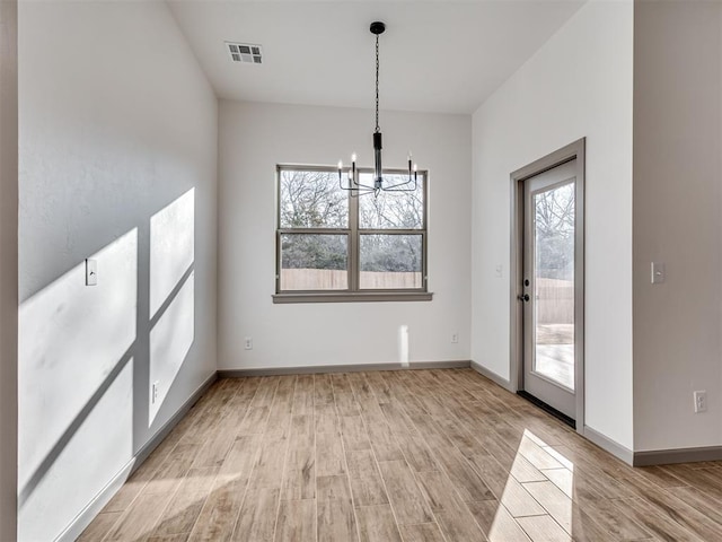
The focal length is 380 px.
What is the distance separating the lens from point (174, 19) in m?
2.82

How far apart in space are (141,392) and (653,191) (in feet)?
10.9

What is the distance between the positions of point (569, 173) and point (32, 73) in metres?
3.24

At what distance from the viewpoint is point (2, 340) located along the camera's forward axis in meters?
0.70

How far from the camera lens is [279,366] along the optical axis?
14.0 ft

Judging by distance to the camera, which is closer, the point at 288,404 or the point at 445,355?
the point at 288,404

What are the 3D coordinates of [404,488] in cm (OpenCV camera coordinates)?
(24, 118, 206)

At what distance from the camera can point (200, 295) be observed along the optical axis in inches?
139

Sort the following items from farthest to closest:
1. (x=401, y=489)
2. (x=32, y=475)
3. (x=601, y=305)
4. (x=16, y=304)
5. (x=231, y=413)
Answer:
(x=231, y=413) > (x=601, y=305) > (x=401, y=489) > (x=32, y=475) > (x=16, y=304)

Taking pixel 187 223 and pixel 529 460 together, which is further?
pixel 187 223

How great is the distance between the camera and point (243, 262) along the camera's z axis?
13.8 feet

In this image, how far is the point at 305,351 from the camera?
4.32 m

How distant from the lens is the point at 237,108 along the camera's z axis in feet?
13.8

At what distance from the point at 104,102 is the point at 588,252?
3056 mm

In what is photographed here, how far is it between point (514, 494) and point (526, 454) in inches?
19.4

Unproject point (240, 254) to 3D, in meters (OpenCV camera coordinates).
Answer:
(-1.33, -0.18, 4.21)

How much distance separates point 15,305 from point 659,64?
10.5ft

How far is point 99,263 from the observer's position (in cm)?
183

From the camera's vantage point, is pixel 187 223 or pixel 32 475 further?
pixel 187 223

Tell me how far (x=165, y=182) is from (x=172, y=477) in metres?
1.89

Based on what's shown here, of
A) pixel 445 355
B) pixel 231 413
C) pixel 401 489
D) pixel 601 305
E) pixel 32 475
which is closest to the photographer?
pixel 32 475

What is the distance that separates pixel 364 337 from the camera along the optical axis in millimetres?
4418

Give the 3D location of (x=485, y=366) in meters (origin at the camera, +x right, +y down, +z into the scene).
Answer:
(1.39, 1.06, 4.24)
